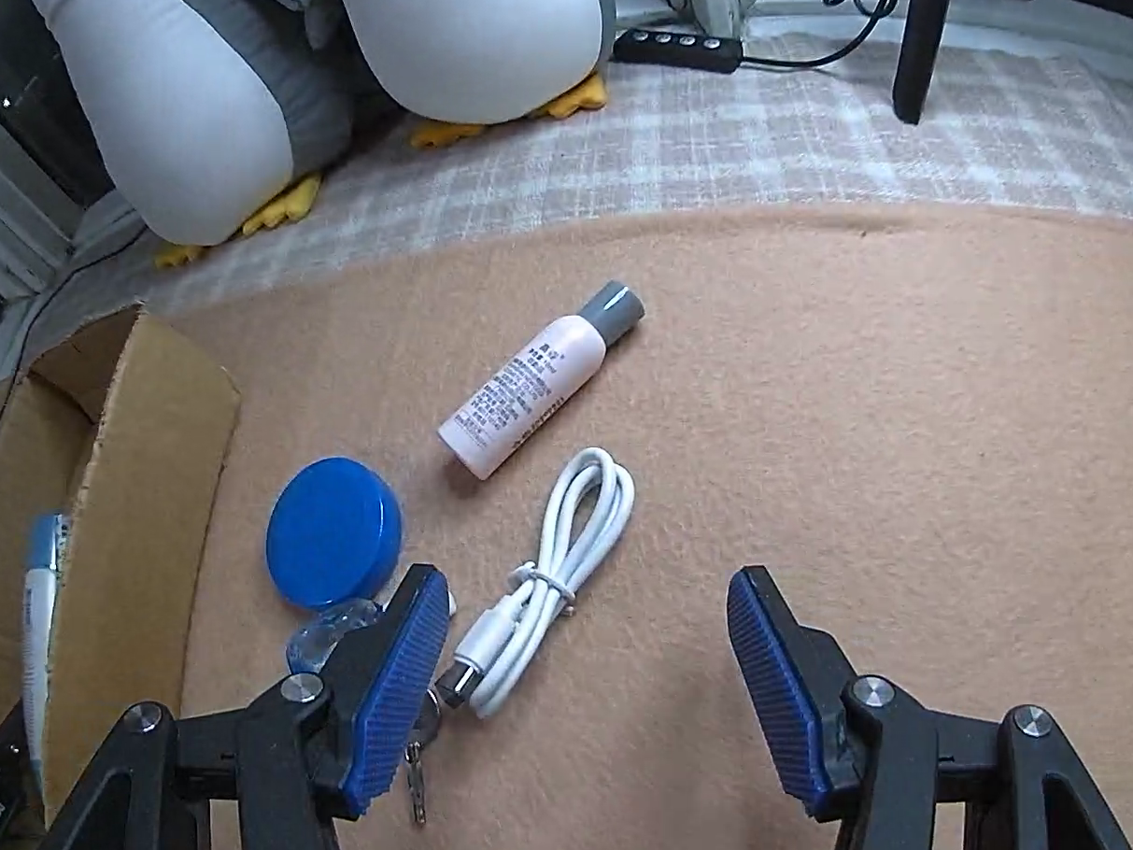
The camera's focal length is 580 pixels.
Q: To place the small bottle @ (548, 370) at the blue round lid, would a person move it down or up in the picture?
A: Down.
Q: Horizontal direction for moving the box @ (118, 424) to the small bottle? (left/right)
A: Right.
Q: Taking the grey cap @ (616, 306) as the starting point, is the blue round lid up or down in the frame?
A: Down.
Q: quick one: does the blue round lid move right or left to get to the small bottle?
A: Right.
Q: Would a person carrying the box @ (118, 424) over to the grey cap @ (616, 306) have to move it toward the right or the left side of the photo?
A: Right.
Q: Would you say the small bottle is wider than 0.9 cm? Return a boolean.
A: True
